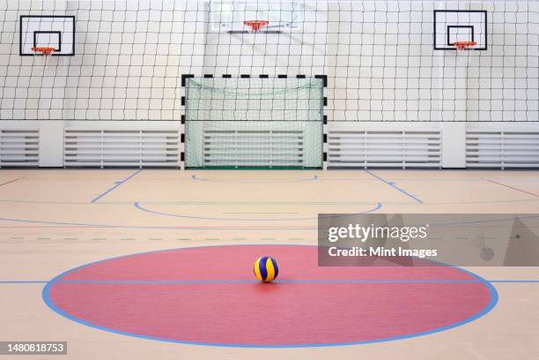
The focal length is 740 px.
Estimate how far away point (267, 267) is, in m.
3.73
